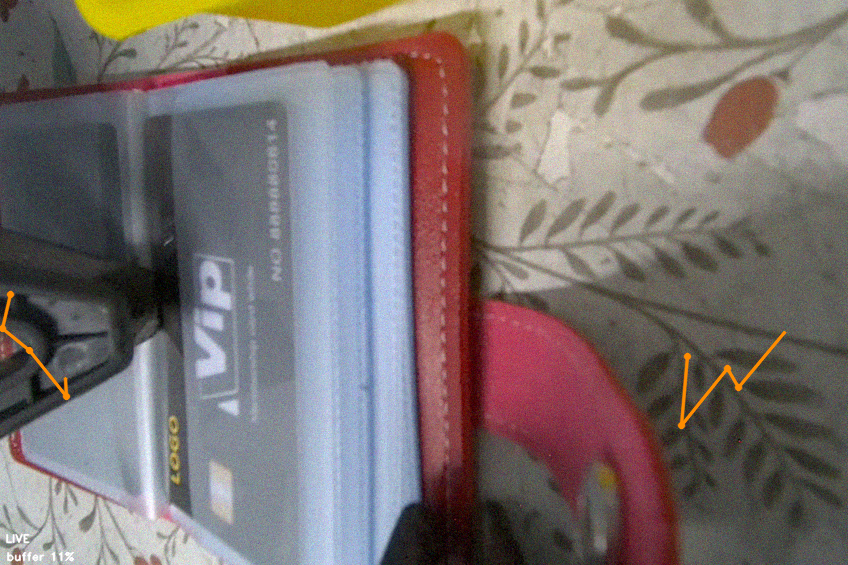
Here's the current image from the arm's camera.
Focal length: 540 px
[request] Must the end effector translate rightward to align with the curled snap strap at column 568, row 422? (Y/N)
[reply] Y
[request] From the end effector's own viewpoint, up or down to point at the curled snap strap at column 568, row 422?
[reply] up
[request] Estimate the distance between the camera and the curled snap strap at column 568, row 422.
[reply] 84 millimetres
